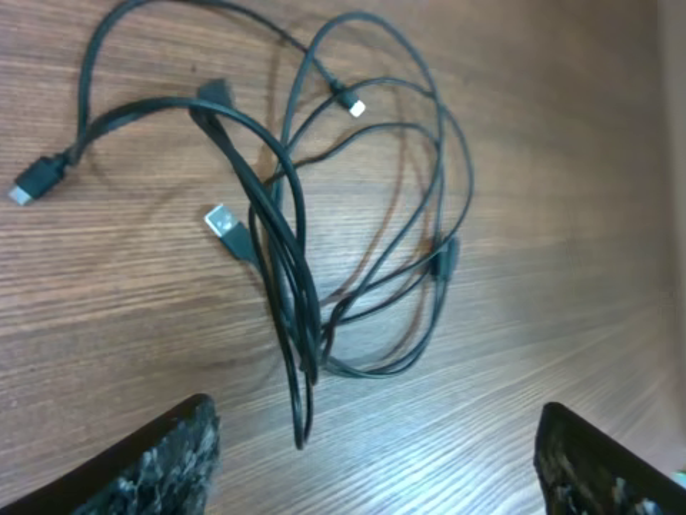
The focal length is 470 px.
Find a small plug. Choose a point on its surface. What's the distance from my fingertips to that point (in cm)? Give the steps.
Where the fingertips would meet: at (379, 423), depth ≈ 9.5 cm
Small plug: at (45, 172), depth ≈ 18.5 cm
Ahead = object depth - fingertip depth = 18.5 - 9.5 = 9.0 cm
Right of the fingertips ≈ -13.6 cm
Down from the fingertips ≈ -6.9 cm
Distance = √(ahead² + right² + down²) = √(9.0² + (-13.6)² + (-6.9)²) = 17.7 cm
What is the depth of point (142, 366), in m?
0.21
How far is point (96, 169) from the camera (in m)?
0.20
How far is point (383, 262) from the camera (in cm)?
32.0
